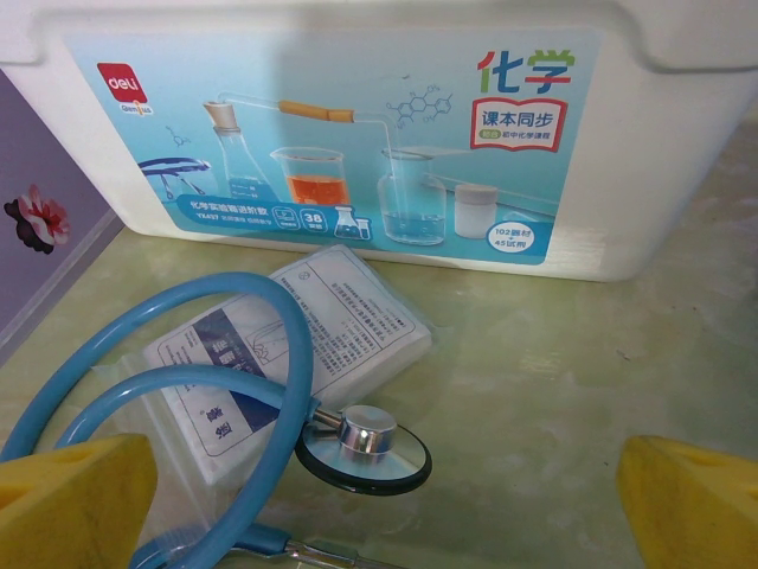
Measured from the fingertips, the stethoscope located at (x=357, y=449) is fifty-eight millimetres away.
The coiled blue tube located at (x=211, y=548) is located seventy-five millimetres from the end effector's fingertips.
